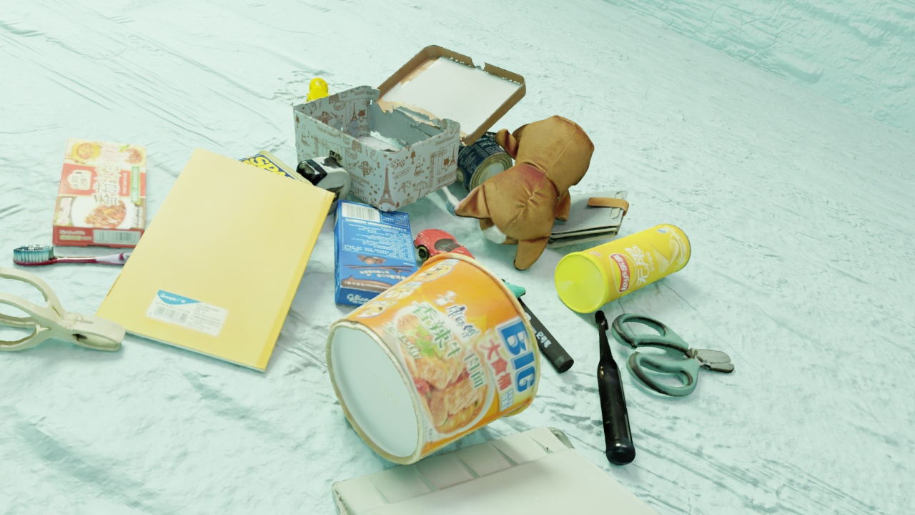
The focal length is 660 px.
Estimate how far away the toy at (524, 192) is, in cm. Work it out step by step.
Edges: (585, 133), (514, 265)
Actual size ≈ 18.9 cm
Size in pixels = √((585 - 514)² + (265 - 133)²) = 150 px
Distance = focal length · actual size / size in pixels = 660 · 18.9 / 150 = 83.2 cm
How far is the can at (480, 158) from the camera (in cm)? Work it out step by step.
Edges: (455, 181), (505, 151)
Actual size ≈ 8.2 cm
Size in pixels = √((505 - 455)² + (181 - 151)²) = 58 px
Distance = focal length · actual size / size in pixels = 660 · 8.2 / 58 = 93.3 cm
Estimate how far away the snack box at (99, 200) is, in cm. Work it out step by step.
Edges: (99, 141), (99, 245)
Actual size ≈ 10.4 cm
Size in pixels = 245 - 141 = 104 px
Distance = focal length · actual size / size in pixels = 660 · 10.4 / 104 = 66.0 cm
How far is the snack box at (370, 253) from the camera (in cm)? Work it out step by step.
Edges: (355, 202), (355, 306)
Actual size ≈ 11.3 cm
Size in pixels = 306 - 202 = 104 px
Distance = focal length · actual size / size in pixels = 660 · 11.3 / 104 = 71.7 cm
